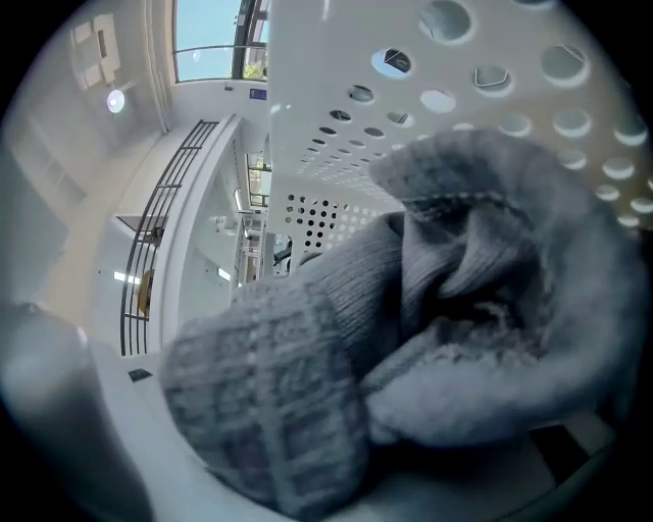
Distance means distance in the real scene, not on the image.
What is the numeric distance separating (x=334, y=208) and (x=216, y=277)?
4834 millimetres

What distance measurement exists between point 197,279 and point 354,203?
3963 mm

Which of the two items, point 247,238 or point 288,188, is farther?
point 247,238

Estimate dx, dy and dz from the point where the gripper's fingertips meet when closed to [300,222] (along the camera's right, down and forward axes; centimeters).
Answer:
(-2.9, -10.6, 11.3)

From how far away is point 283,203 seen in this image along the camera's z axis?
202mm

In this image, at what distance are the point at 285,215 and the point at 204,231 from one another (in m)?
4.09

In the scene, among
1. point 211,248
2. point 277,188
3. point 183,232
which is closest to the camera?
point 277,188

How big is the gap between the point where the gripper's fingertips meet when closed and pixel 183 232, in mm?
3178

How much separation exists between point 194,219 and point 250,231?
3.503ft

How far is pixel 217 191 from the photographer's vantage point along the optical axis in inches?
136.78

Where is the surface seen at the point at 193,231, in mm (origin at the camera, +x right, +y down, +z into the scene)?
(-2308, -473, 2211)

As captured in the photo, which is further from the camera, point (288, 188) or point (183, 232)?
point (183, 232)

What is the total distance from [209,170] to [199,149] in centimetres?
105.7

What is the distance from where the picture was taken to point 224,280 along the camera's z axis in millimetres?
4280

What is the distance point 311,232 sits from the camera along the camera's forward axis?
0.749ft

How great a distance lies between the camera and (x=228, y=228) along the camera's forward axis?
8.394 feet

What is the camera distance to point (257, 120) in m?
3.27

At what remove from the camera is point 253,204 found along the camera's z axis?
21.103 feet

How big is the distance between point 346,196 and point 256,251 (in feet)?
8.66

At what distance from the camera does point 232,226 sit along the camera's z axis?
2597 millimetres

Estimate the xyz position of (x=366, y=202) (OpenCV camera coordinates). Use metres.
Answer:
(0.064, -0.087, 0.224)

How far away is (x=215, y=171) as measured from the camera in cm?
265.8

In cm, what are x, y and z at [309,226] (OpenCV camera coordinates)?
(-2.2, -4.7, 22.0)

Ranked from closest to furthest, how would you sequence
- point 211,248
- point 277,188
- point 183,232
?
point 277,188 → point 183,232 → point 211,248

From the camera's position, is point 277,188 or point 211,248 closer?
point 277,188
